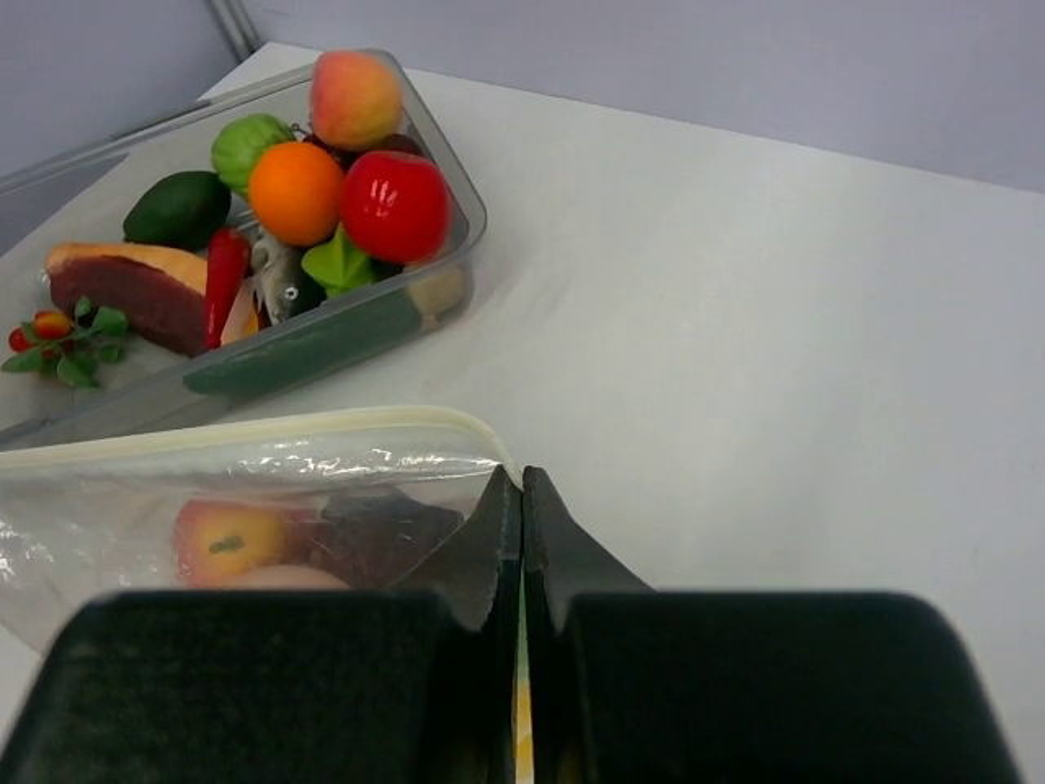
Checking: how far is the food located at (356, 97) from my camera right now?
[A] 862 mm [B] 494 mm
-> [B]
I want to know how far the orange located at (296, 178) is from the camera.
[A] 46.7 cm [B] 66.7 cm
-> [A]
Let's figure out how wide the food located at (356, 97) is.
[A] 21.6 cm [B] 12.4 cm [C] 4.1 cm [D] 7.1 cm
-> [D]
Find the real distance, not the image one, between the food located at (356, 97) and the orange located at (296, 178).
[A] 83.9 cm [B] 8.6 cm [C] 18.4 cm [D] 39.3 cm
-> [B]
